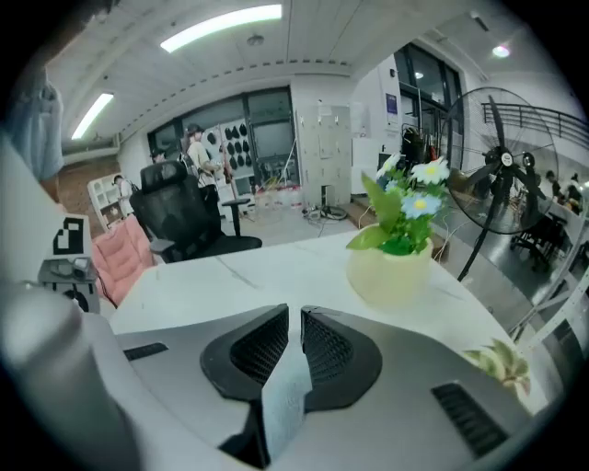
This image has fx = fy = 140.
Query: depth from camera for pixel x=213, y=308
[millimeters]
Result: 189 millimeters
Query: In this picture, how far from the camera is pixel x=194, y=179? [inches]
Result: 35.5 inches
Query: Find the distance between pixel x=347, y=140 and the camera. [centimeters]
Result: 199.7 centimeters
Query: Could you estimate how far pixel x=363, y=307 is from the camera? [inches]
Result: 6.7 inches
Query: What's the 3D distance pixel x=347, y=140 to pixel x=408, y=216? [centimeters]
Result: 261.8 centimeters
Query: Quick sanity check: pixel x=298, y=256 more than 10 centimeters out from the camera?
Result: Yes
